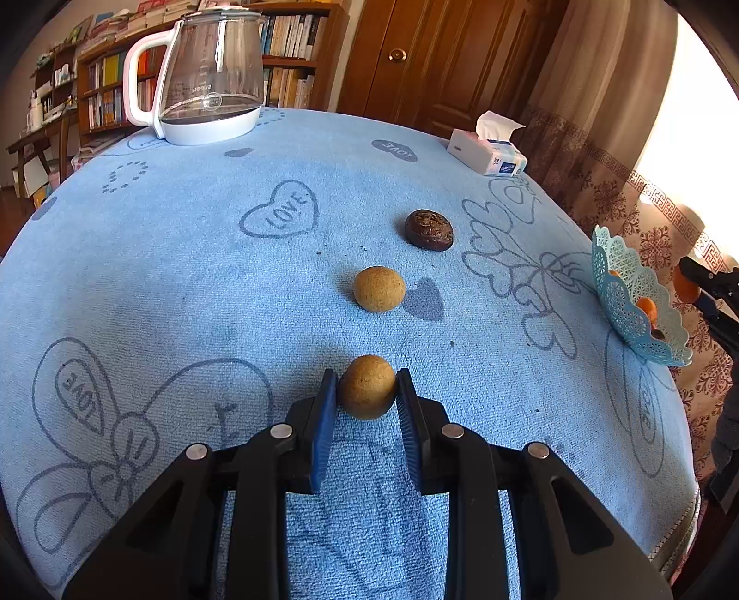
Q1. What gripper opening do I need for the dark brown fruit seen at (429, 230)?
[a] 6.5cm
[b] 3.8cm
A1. b

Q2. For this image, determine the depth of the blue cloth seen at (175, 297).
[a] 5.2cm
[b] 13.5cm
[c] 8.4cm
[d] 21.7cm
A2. b

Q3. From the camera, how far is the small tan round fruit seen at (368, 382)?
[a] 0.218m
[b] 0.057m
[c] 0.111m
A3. c

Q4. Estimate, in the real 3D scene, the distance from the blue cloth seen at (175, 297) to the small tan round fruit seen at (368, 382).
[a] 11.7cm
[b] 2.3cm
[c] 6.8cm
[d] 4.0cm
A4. a

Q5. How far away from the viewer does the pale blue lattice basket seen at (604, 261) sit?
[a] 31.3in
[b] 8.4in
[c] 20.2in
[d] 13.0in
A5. b

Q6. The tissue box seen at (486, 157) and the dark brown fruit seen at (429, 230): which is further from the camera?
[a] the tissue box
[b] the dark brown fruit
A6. a

